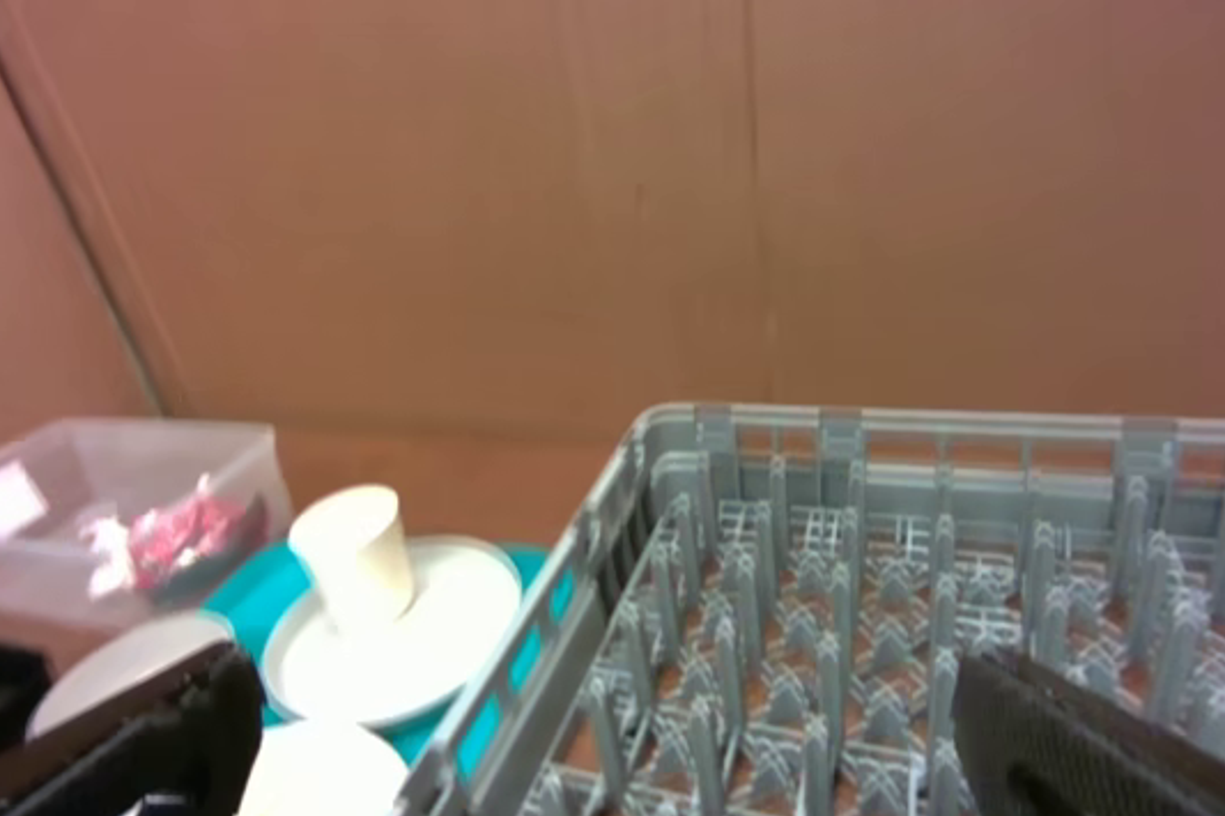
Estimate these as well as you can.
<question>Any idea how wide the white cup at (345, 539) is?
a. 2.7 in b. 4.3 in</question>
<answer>a</answer>
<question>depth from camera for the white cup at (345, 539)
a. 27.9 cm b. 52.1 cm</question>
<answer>b</answer>
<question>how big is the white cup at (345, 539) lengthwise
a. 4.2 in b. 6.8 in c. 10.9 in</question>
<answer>a</answer>
